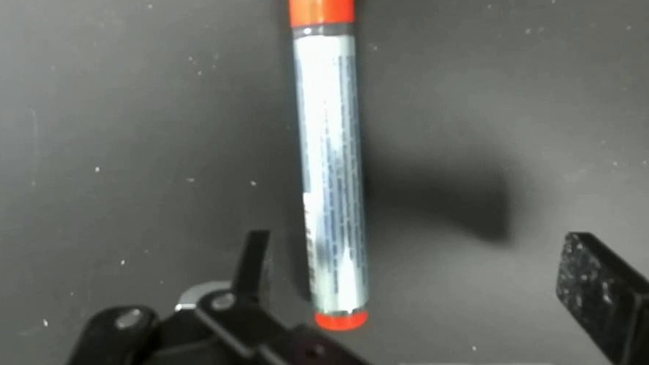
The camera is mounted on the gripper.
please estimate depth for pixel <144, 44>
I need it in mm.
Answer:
163
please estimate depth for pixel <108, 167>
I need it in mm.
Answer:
171
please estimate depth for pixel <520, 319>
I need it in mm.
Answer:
195
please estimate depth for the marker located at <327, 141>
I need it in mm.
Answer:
161
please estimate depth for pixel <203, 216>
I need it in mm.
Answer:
177
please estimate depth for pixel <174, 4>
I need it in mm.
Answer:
161
